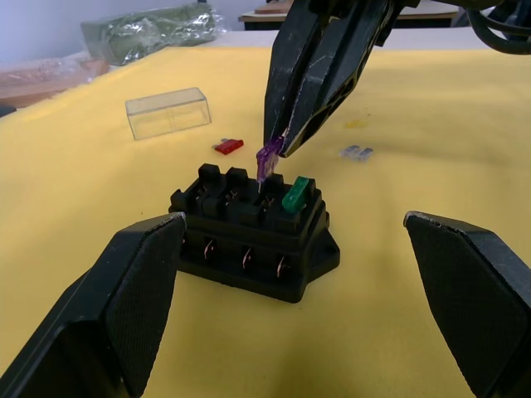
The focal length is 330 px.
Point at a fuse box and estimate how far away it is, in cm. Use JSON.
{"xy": [253, 233], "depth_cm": 13.1}
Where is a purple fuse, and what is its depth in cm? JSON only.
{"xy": [267, 160], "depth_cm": 13.1}
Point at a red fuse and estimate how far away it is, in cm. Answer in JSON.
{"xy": [228, 147], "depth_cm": 24.2}
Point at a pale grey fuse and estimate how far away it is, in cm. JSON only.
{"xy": [356, 151], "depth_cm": 22.2}
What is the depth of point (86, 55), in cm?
64.8
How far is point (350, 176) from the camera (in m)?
0.198
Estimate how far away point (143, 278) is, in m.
0.070
